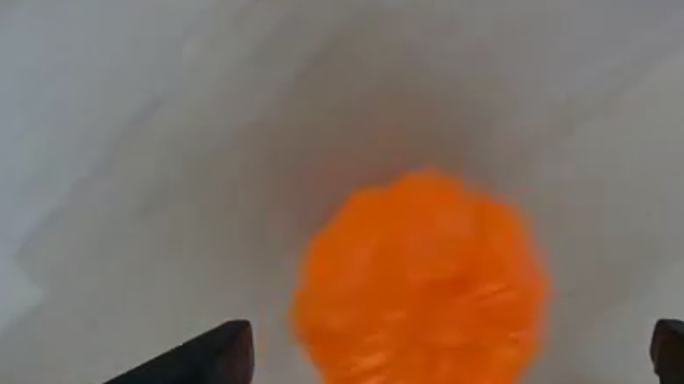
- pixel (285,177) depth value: 14.5 cm
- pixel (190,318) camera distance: 15.4 cm
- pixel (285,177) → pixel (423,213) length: 3.8 cm
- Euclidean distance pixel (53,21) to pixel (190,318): 7.8 cm
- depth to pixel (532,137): 14.1 cm
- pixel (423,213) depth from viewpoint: 12.7 cm
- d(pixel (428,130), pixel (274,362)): 7.6 cm
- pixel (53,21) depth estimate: 13.6 cm
